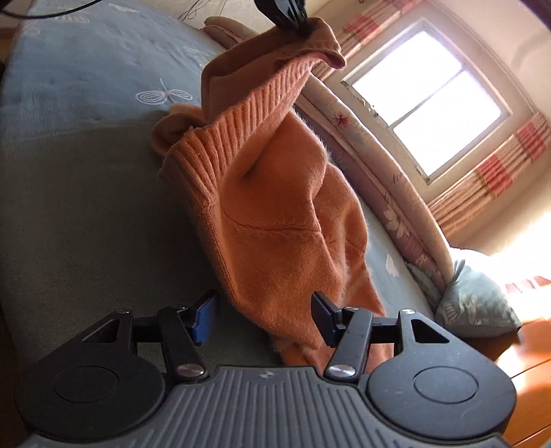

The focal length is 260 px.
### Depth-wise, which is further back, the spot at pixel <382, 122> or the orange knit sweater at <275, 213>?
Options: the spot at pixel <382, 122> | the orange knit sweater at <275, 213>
the spot at pixel <382, 122>

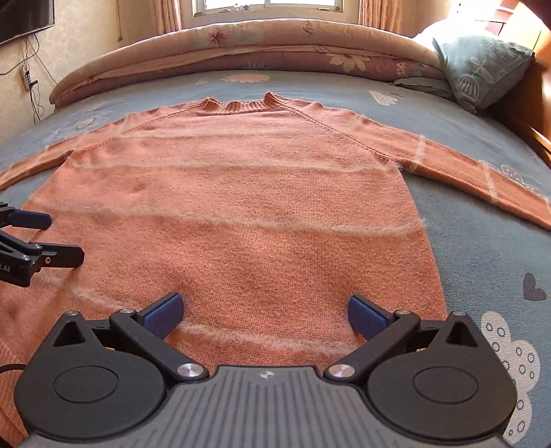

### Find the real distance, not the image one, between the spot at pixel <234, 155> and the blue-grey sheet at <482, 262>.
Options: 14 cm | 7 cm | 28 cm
28 cm

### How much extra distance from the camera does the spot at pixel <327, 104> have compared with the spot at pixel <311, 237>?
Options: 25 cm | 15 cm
25 cm

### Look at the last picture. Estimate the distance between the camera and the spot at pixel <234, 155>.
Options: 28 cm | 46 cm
28 cm

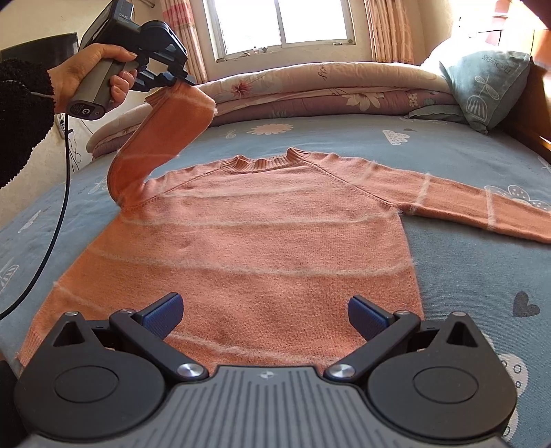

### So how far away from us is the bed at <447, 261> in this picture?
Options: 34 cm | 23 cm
23 cm

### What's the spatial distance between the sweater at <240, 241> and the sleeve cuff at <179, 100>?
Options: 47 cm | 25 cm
25 cm

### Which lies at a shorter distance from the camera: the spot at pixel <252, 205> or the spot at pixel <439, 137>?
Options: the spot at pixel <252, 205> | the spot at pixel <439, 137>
the spot at pixel <252, 205>

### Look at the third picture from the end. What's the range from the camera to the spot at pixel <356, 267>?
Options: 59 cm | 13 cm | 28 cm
28 cm

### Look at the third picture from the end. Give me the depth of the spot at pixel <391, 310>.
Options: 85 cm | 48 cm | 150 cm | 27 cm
48 cm

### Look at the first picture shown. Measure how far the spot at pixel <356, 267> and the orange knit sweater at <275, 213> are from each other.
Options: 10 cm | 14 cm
14 cm

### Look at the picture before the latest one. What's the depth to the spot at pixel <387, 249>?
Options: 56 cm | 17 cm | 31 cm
17 cm

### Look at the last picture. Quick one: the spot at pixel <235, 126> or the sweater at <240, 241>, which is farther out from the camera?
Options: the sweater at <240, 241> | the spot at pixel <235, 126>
the spot at pixel <235, 126>

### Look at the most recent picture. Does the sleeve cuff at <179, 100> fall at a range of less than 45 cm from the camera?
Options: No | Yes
Yes

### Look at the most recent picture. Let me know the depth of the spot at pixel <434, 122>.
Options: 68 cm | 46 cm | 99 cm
68 cm

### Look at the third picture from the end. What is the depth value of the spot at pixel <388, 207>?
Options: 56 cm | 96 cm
96 cm

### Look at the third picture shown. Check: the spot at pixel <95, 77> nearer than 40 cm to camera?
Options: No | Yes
Yes

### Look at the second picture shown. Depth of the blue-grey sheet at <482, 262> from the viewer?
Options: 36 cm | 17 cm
17 cm

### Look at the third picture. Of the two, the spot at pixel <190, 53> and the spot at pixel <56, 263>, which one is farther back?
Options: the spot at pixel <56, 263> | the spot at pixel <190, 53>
the spot at pixel <190, 53>

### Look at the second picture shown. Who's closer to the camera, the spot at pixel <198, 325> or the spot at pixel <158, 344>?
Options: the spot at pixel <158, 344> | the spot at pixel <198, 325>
the spot at pixel <158, 344>

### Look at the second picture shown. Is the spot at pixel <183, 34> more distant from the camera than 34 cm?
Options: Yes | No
Yes

